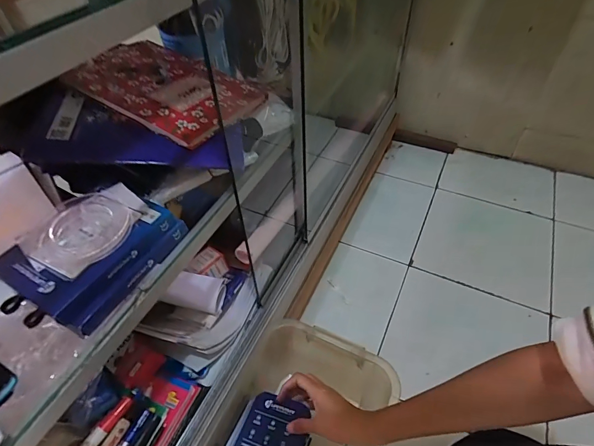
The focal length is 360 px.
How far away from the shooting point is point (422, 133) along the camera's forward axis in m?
1.164

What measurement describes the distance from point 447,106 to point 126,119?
0.977 meters

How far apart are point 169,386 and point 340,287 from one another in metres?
0.429

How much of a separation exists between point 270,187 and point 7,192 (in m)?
0.573

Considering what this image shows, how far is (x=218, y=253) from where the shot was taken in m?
0.595

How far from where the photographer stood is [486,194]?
102.3 cm

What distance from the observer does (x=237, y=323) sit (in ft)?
1.865

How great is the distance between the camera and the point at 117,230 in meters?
0.337

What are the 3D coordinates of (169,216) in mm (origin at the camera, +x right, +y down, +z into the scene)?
(-130, -6, 364)

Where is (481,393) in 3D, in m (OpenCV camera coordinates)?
(0.188, 0.174, 0.364)

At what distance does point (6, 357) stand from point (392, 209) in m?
0.868

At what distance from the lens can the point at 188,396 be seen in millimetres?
493

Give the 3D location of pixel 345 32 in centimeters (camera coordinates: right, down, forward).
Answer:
(9.6, -37.5, 70.3)

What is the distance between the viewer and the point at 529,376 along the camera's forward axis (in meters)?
0.344

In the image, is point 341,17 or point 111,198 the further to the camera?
point 341,17

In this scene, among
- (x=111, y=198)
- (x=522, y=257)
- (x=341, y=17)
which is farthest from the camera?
(x=522, y=257)

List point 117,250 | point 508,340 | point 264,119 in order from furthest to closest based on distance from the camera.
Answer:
point 508,340 > point 264,119 > point 117,250

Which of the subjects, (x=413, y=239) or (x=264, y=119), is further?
(x=413, y=239)

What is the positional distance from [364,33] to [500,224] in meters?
0.610

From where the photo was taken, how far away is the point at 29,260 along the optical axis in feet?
1.057

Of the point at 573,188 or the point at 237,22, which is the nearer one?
the point at 237,22

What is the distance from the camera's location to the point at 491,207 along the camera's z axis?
3.273 feet

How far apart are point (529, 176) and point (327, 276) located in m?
0.748
